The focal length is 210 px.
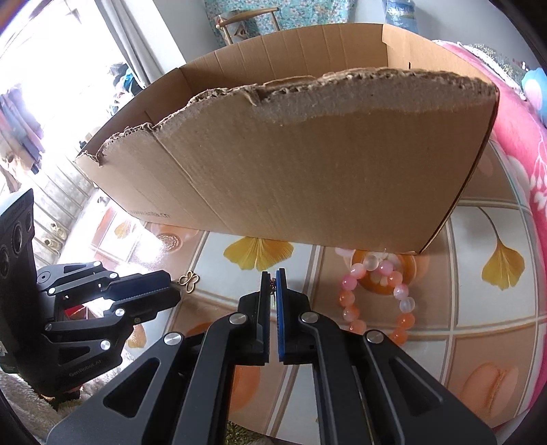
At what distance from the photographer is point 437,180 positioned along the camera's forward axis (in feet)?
0.20

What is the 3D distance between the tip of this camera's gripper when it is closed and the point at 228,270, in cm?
3.9

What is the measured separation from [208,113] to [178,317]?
0.14 meters

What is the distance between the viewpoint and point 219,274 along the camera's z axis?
15.2 cm

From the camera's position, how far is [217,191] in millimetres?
115

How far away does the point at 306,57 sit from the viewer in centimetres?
19.4

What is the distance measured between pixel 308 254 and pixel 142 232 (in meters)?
0.19

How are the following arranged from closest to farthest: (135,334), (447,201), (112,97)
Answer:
1. (447,201)
2. (135,334)
3. (112,97)

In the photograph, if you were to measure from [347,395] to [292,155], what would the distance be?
83 millimetres

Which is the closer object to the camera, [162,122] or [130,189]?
[162,122]

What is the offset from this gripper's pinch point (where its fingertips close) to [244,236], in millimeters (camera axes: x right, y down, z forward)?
(-22, -29, 33)

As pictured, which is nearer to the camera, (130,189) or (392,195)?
(392,195)

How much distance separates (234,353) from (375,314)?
0.09 m

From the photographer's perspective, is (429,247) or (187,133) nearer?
(187,133)

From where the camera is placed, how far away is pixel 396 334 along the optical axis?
0.298 ft

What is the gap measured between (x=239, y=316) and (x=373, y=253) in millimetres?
94

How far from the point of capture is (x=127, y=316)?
104 mm

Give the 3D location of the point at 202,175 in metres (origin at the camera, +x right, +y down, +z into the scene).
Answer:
(-0.036, -0.027, 0.104)

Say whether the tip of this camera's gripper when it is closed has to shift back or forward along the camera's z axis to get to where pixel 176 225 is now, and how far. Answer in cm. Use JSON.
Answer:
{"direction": "forward", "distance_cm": 6.1}

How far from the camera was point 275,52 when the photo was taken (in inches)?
7.83

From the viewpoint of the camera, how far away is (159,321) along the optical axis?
142 mm

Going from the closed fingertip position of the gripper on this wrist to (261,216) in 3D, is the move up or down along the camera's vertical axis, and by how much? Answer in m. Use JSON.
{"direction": "up", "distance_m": 0.043}

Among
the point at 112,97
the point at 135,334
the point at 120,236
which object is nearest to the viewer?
the point at 135,334

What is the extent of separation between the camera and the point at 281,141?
0.07 metres

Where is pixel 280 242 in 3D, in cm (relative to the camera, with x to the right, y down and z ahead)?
(0.7, 1.1, 15.1)

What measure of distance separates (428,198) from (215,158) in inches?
3.77

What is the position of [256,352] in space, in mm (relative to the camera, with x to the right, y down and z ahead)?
(-5, 45, 66)
